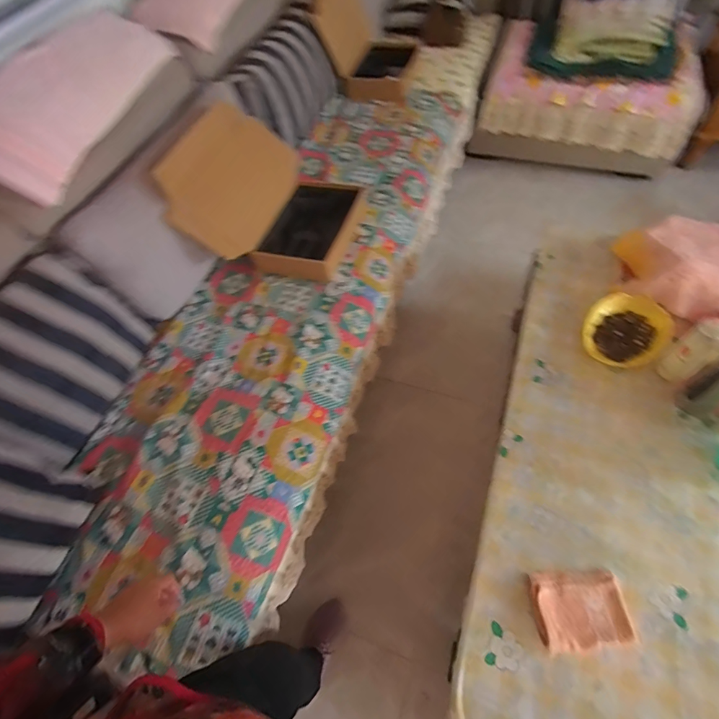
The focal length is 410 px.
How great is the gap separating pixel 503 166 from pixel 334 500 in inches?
77.28

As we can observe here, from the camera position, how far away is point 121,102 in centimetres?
120.5

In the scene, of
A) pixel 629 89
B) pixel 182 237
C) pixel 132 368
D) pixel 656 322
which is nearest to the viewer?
pixel 656 322

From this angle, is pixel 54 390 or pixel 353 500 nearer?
pixel 54 390

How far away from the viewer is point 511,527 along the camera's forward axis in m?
0.84

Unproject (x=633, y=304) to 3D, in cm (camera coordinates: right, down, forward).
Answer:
(71.7, -14.3, 105.9)

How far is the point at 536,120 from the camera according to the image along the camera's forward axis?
6.753ft

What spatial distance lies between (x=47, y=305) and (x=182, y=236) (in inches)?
18.31

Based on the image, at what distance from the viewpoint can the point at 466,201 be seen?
7.521ft

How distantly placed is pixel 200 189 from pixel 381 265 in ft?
2.03

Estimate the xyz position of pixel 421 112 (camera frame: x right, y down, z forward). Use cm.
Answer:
(28.2, -111.7, 185.2)

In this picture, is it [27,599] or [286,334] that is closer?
[27,599]

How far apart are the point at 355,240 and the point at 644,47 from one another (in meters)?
1.90

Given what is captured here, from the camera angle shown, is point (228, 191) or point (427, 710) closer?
point (427, 710)

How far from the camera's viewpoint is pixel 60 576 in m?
0.92

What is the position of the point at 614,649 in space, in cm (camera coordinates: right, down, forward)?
(44.7, 50.8, 70.5)

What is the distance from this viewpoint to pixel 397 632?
117.3 centimetres

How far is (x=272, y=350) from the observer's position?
119.5cm

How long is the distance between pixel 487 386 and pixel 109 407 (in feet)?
4.22

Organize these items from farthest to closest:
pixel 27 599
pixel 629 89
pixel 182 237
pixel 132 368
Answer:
pixel 629 89
pixel 182 237
pixel 132 368
pixel 27 599

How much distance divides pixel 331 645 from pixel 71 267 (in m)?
1.22

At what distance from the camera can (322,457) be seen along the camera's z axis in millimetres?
1048

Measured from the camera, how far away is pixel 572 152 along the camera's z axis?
2113 mm
